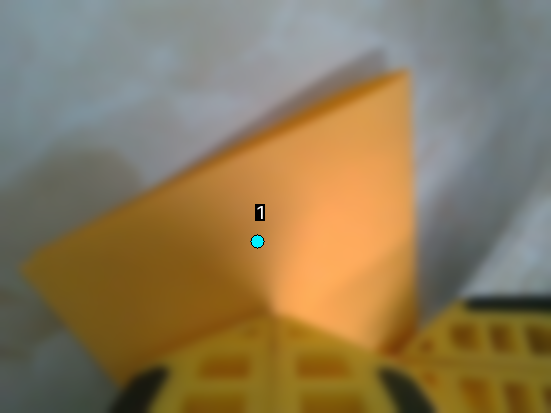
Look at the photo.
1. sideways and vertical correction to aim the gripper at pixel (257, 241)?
0.4 centimetres left and 2.9 centimetres up
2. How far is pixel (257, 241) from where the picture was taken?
approx. 8.1 centimetres
